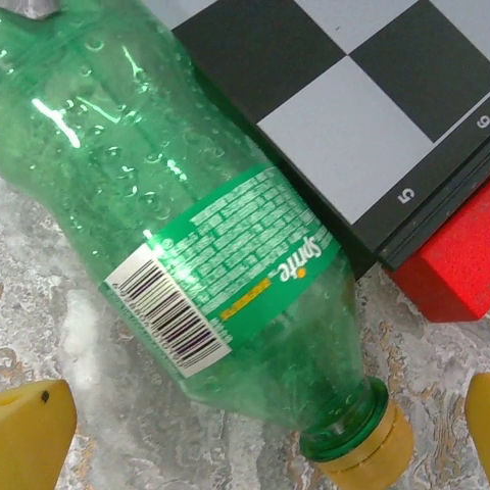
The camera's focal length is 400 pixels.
- How much farther forward along the gripper's pointing direction is the chessboard seen at <368, 102> than the fingertips (m)? Use a full sentence.
- Looking down the gripper's axis, the fingertips are behind the chessboard seen at <368, 102> by 0.063 m.
- How much farther forward along the gripper's pointing direction is the red block seen at <480, 245> than the fingertips (m)? Use a full sentence.
- Looking down the gripper's axis, the fingertips are behind the red block seen at <480, 245> by 0.049 m.
- What's the fingertip-to-target distance if the target is the cap seen at <362, 449> (m)? Use a full sentence.
- The straight-line distance between the gripper tips and the cap seen at <362, 449> is 0.035 m.
- How much up or down, in gripper terms, separates the jaws' aim from the chessboard seen at <368, 102> (m)? Use a full sentence.
- The up/down offset of the chessboard seen at <368, 102> from the tool axis, in the end effector's frame, is 0.059 m up.
